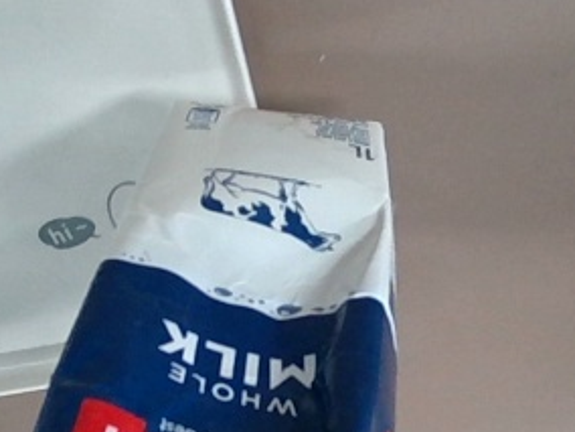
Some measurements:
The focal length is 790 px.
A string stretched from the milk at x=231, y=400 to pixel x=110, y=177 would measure 21.5 centimeters.
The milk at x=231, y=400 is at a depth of 15.8 centimeters.
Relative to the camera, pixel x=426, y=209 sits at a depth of 36.5 centimeters.
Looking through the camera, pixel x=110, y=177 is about 35.5 centimeters away.
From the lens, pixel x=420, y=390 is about 41.4 centimeters away.
